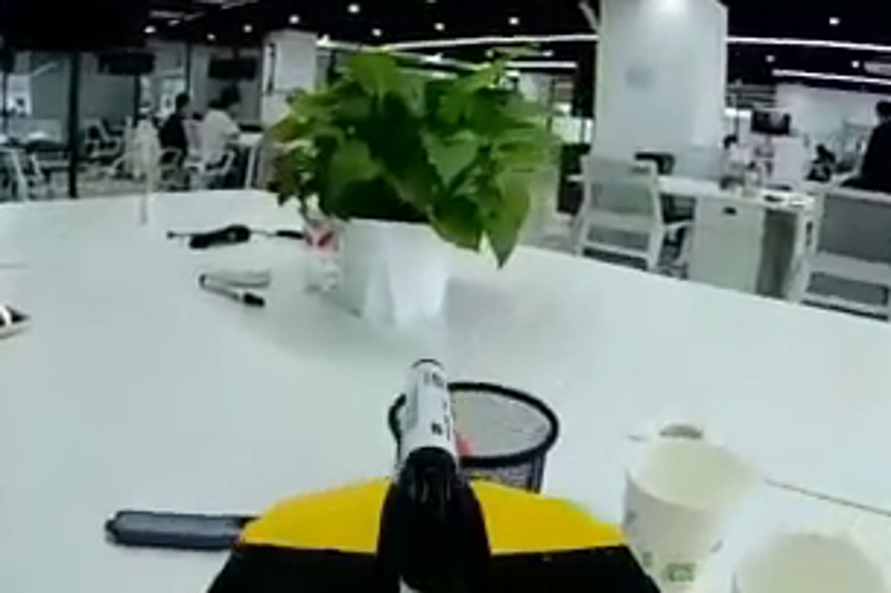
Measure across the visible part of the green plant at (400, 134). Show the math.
Physical size ≈ 30.9 cm
Opposite edges: (293, 105), (537, 173)
Size in the image = sqrt((537 - 293)^2 + (173 - 105)^2) = 253 px
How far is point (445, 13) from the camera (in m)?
5.101
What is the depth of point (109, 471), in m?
0.338
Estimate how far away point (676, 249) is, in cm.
323.5
